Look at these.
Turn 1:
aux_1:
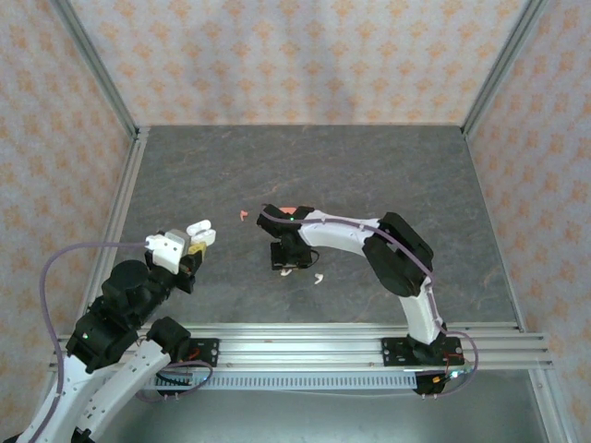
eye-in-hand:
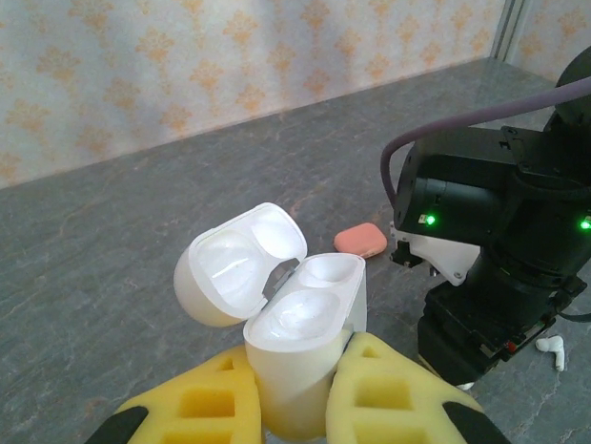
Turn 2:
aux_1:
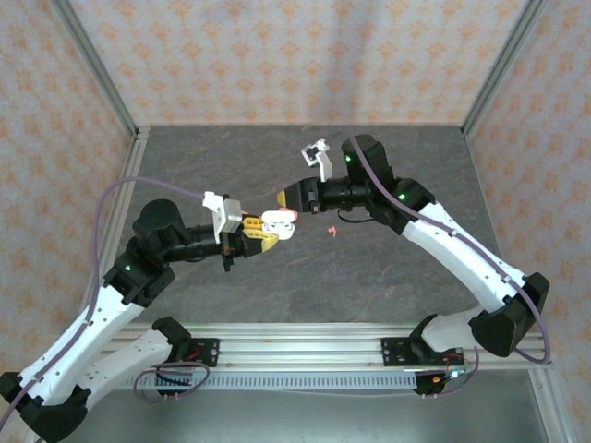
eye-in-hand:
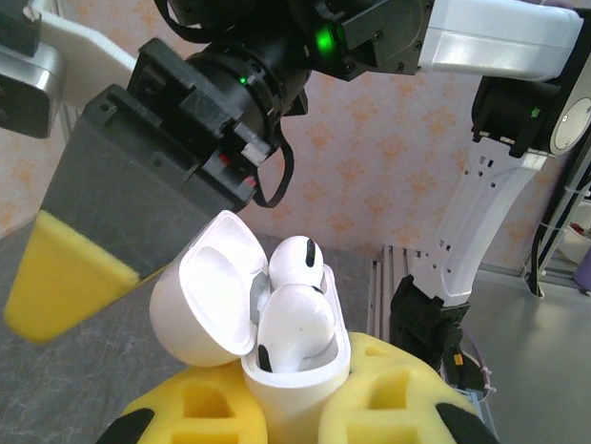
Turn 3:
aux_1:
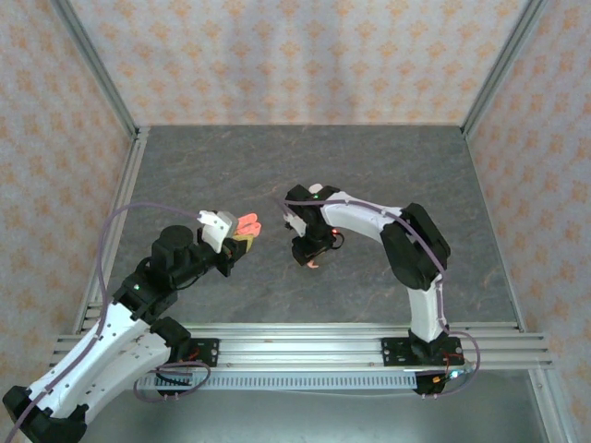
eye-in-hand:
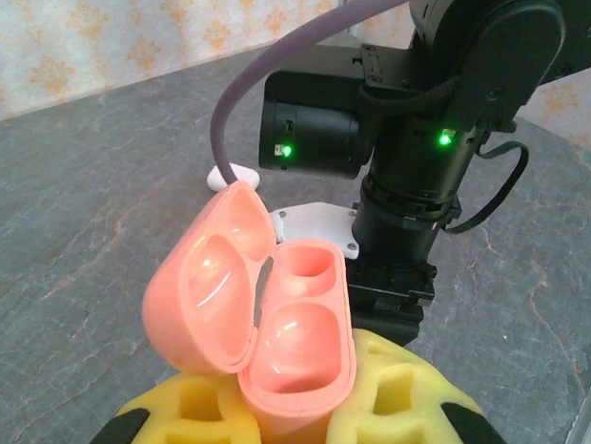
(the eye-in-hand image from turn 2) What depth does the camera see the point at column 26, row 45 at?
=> 13.9 centimetres
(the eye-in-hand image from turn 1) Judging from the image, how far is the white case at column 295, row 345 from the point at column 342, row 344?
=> 1.2 centimetres
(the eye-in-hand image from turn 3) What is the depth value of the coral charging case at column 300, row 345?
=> 7.7 centimetres
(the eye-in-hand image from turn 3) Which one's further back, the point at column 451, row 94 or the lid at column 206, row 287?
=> the point at column 451, row 94
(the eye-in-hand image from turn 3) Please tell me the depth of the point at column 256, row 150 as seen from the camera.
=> 51.9 centimetres
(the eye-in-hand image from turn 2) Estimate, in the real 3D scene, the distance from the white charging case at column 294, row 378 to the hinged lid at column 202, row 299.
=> 2.3 centimetres
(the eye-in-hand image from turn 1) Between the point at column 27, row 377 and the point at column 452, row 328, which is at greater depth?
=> the point at column 27, row 377
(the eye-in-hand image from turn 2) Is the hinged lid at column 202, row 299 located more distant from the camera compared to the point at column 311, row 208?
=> no
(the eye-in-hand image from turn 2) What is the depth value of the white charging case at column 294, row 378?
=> 7.1 centimetres
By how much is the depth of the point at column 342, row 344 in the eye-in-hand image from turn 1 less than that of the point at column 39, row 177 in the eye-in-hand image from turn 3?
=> 36.3 centimetres
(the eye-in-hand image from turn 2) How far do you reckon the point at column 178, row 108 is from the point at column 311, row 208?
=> 69.8 centimetres
